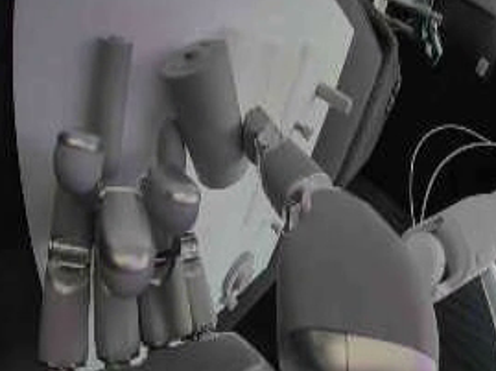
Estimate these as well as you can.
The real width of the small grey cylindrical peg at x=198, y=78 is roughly 0.030 m.
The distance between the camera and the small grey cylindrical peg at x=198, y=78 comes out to 0.103 m.
